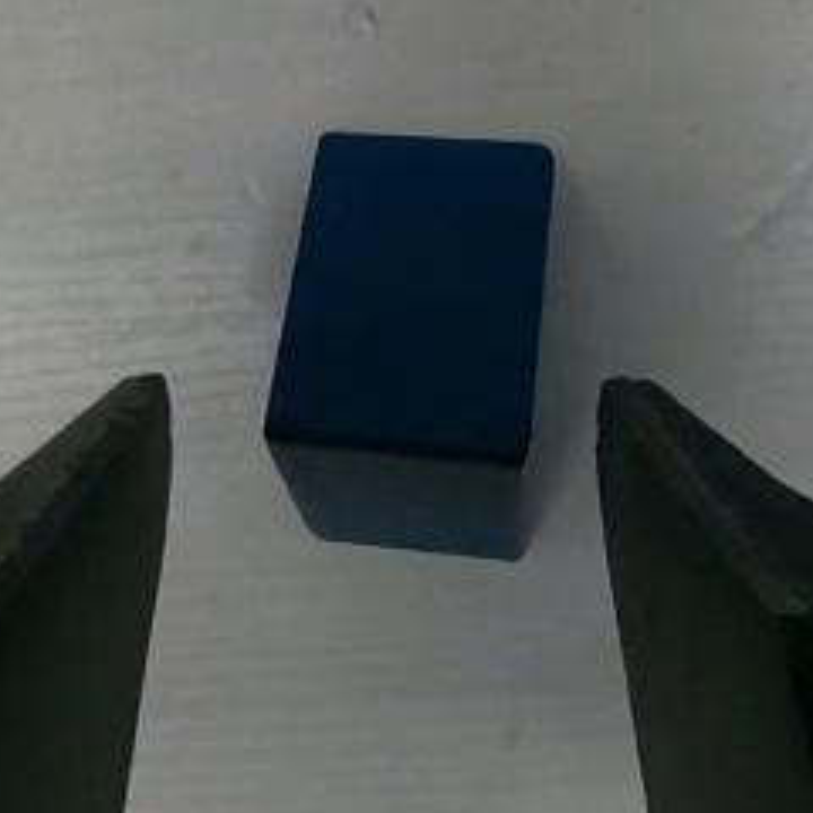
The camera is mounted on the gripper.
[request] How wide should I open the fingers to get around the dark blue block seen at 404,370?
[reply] 2.9 cm
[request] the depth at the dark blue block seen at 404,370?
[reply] 14.7 cm
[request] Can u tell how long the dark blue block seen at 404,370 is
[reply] 5.3 cm
